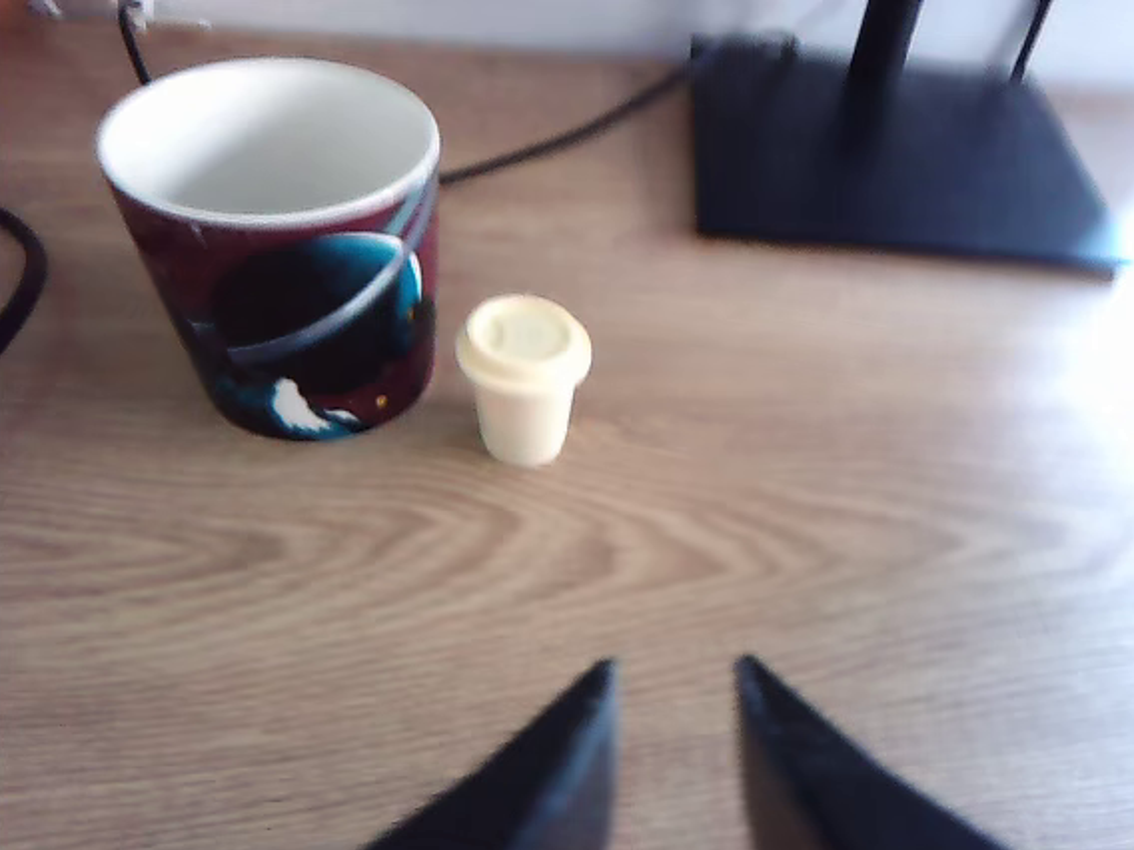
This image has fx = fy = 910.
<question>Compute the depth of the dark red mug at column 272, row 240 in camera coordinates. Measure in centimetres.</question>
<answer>21.2 centimetres.</answer>
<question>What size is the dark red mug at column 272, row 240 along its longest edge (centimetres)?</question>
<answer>10.7 centimetres.</answer>
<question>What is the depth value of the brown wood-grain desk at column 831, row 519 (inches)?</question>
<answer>10.7 inches.</answer>
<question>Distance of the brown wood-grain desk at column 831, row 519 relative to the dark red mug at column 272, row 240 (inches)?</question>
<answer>6.7 inches.</answer>
